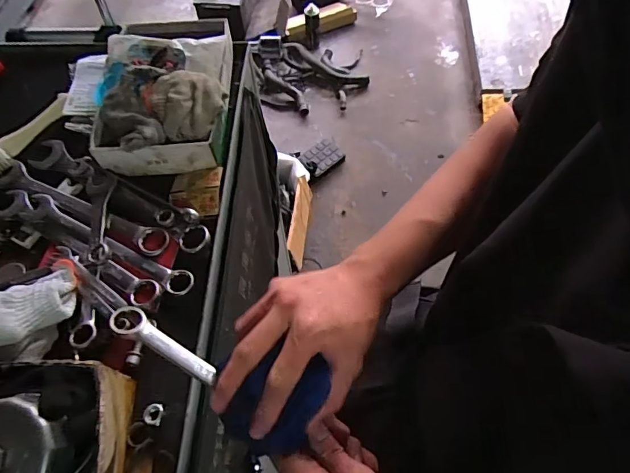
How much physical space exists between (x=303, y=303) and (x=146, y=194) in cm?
27.4

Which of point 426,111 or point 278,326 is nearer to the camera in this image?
point 278,326

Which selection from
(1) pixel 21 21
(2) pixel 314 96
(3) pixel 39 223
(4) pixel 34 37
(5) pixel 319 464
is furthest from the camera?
(1) pixel 21 21

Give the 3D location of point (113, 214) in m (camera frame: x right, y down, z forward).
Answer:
(-0.231, -0.026, 0.513)

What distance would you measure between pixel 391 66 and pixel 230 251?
5.638 ft

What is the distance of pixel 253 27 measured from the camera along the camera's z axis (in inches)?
82.30

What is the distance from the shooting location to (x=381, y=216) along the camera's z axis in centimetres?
167.3

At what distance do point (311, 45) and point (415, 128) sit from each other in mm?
651

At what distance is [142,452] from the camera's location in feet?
1.270

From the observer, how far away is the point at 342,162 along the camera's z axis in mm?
1745

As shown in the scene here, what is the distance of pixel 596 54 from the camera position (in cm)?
16.2

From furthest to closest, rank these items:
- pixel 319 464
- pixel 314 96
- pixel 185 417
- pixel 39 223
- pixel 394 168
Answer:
pixel 314 96 > pixel 394 168 > pixel 39 223 > pixel 185 417 > pixel 319 464

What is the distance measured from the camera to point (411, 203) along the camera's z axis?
40.3cm

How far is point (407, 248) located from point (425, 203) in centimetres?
5.3

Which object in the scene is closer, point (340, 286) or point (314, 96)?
point (340, 286)

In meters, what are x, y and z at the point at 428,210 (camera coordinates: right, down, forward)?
(0.100, -0.023, 0.394)

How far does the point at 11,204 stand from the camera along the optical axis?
513 mm

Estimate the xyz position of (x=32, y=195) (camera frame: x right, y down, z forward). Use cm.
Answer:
(-32.4, -4.7, 51.3)

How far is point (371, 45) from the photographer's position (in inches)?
81.84

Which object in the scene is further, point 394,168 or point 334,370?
point 394,168

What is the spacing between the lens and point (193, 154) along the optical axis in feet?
1.682

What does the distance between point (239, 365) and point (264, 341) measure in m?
0.024

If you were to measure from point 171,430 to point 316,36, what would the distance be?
2.025 meters
